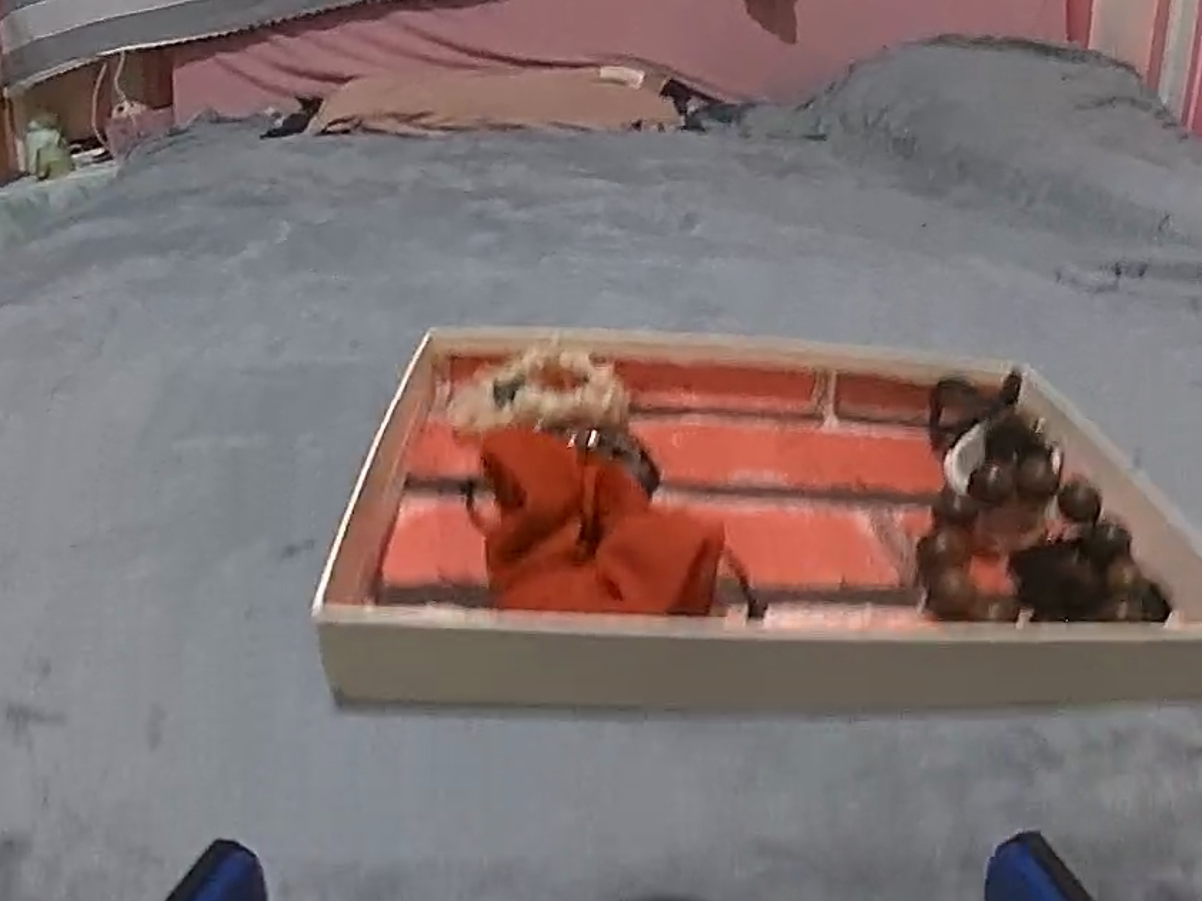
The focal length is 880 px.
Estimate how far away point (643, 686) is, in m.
0.254
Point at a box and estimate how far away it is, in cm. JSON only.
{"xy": [400, 621], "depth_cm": 23.9}
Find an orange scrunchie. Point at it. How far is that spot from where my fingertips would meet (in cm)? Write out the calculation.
Where the fingertips would meet: pixel (619, 812), depth ≈ 13.1 cm
Orange scrunchie: pixel (574, 539), depth ≈ 27.4 cm
Forward = object depth − fingertip depth = 27.4 − 13.1 = 14.3 cm
Right of the fingertips ≈ -1.4 cm
Down from the fingertips ≈ -4.8 cm
Straight-line distance = √(forward² + right² + down²) = √(14.3² + (-1.4)² + (-4.8)²) = 15.1 cm
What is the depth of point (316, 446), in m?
0.399
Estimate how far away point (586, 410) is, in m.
0.385
